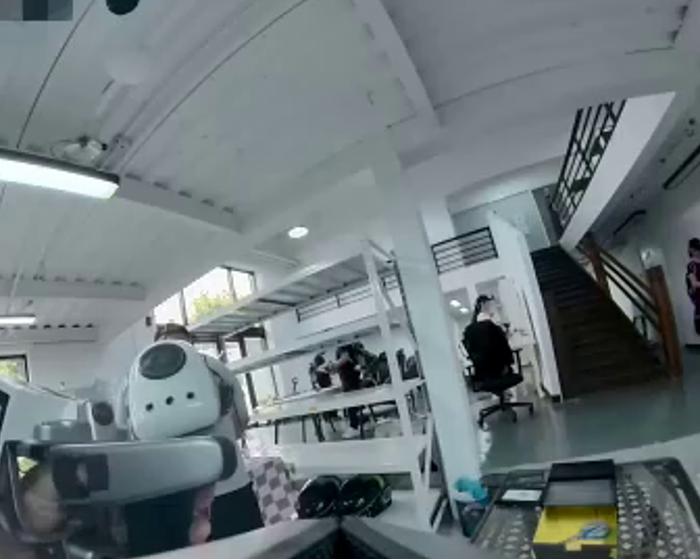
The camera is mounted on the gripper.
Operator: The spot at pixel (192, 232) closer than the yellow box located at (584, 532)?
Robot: no
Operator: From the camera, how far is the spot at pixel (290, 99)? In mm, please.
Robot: 2030 millimeters
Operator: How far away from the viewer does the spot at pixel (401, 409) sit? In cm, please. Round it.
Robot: 161 centimeters
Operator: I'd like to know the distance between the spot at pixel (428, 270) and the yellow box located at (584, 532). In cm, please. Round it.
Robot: 179 centimeters
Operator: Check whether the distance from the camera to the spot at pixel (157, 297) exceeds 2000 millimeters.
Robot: yes
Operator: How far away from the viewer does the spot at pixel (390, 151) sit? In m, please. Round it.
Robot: 2.43 meters
